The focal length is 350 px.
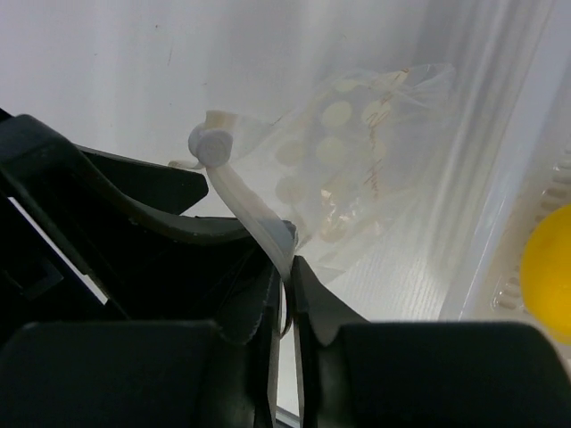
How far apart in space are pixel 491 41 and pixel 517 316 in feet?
0.635

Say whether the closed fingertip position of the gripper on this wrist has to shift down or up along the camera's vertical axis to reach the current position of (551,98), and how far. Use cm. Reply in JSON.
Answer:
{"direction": "up", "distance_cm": 6.8}

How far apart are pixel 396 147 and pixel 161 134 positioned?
8.96 inches

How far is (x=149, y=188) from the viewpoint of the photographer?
0.171 m

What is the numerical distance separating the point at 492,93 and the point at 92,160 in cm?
24.5

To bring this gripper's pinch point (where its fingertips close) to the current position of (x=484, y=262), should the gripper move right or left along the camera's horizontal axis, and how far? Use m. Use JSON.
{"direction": "right", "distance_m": 0.094}

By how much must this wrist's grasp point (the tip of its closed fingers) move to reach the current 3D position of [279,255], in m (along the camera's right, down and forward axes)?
(-0.002, -0.005, -0.013)

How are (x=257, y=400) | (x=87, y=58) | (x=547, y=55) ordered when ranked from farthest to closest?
(x=87, y=58) → (x=547, y=55) → (x=257, y=400)

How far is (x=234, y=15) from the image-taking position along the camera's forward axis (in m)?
0.295

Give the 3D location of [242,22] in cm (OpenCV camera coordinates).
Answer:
(-4.0, -16.5, 29.4)

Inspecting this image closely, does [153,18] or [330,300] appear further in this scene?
[153,18]

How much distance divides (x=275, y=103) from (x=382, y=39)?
3.80 inches

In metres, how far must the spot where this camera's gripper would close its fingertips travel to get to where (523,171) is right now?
0.111

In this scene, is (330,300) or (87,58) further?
(87,58)

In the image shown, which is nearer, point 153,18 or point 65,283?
point 65,283

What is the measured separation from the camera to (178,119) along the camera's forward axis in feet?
1.106

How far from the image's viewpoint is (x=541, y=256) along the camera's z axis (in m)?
0.198

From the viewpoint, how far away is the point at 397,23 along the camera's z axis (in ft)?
0.815

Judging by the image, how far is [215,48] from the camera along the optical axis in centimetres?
30.8

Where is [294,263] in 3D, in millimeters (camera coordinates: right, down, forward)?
(2, 17, 133)

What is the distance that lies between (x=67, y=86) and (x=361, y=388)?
46.7 centimetres

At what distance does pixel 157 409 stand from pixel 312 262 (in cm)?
27.4

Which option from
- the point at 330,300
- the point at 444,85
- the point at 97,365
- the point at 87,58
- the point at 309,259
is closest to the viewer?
the point at 97,365

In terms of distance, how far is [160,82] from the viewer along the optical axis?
338mm

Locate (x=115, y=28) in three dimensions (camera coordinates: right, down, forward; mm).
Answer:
(-174, -189, 346)

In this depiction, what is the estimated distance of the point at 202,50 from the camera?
12.33 inches

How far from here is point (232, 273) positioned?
0.420 feet
